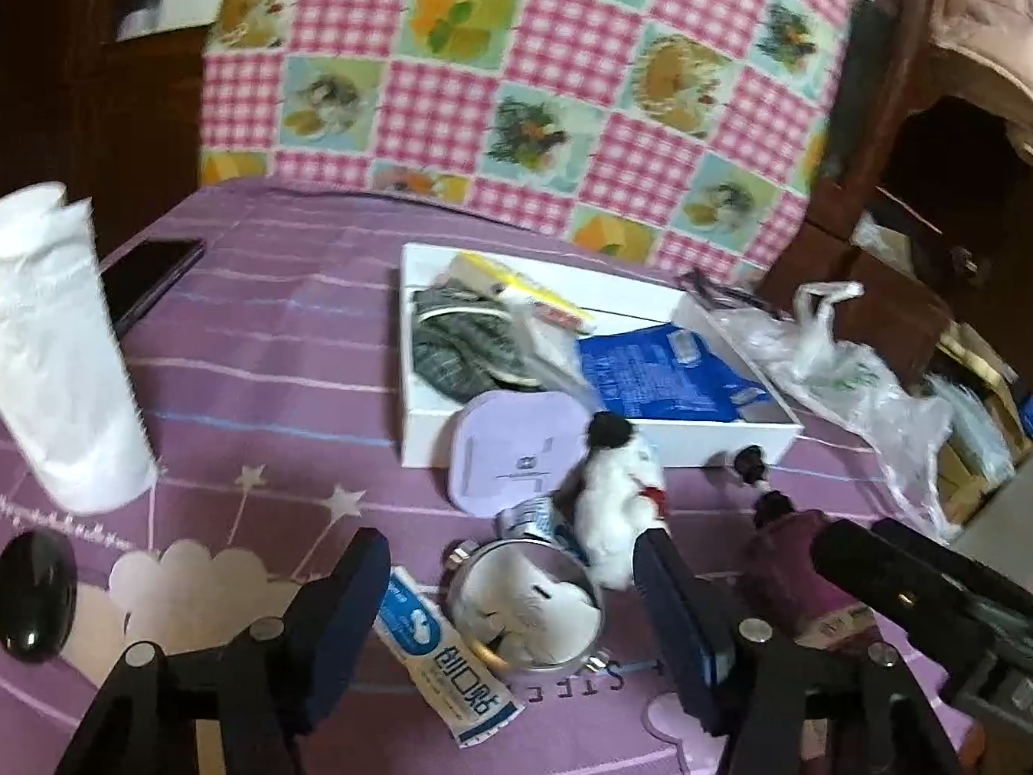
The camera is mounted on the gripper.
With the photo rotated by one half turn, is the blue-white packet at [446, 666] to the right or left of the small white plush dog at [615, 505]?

right

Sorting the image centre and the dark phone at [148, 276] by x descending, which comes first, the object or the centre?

the centre

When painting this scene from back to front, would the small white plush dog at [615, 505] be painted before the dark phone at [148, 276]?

no

